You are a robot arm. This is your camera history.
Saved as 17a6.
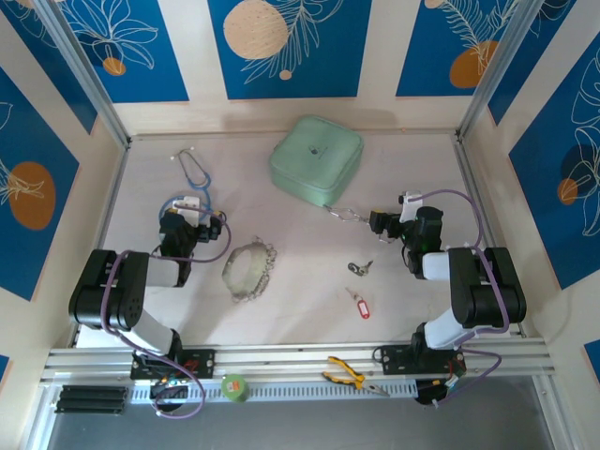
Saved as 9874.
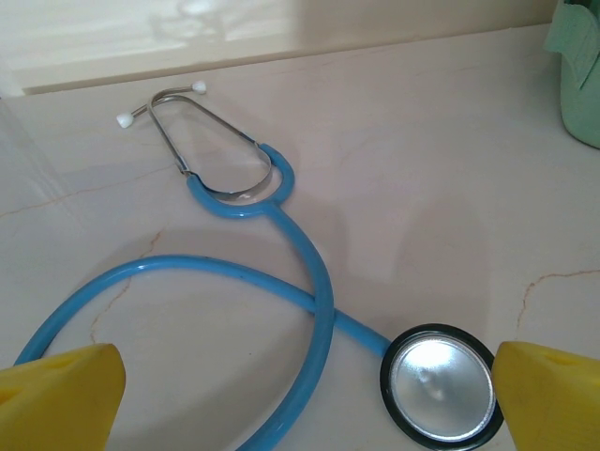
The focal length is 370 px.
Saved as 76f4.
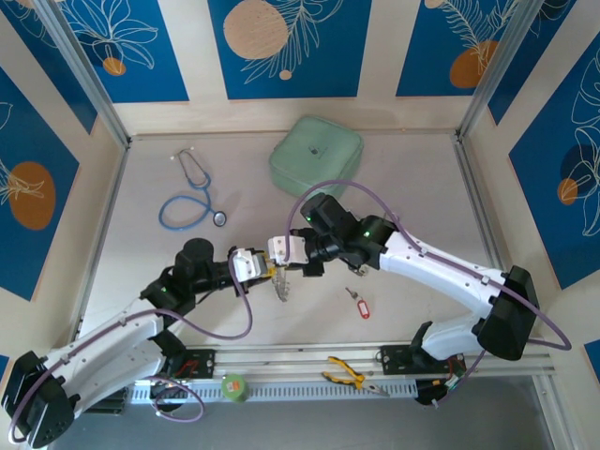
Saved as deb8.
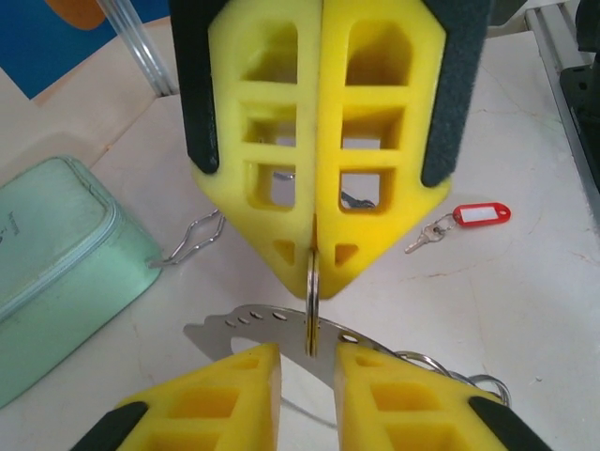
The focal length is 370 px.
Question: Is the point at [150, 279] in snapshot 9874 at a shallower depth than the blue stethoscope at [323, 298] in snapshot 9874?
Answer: no

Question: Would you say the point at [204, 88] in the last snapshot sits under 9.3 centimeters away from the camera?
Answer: yes

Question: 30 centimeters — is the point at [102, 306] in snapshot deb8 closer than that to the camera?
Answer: no

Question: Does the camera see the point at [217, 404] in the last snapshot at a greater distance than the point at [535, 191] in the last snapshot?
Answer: no

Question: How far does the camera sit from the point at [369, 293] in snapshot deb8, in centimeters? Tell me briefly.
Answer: I'd say 30.9 centimeters.

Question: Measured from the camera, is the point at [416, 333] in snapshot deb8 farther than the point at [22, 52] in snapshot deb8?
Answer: no

